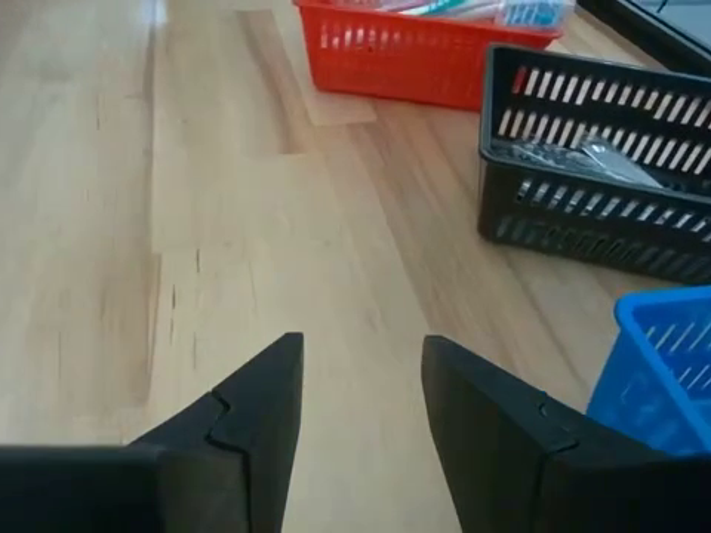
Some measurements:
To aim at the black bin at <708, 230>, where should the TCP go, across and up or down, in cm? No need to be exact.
right 14 cm, up 1 cm

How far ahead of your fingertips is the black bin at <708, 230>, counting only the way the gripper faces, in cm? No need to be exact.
8 cm

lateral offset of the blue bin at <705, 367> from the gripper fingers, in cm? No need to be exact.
right 12 cm

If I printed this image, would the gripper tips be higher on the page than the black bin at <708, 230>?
no

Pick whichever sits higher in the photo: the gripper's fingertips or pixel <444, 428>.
the gripper's fingertips

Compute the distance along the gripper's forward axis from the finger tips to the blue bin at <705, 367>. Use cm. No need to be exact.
5 cm

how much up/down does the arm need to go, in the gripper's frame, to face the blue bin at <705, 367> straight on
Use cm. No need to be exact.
down 3 cm

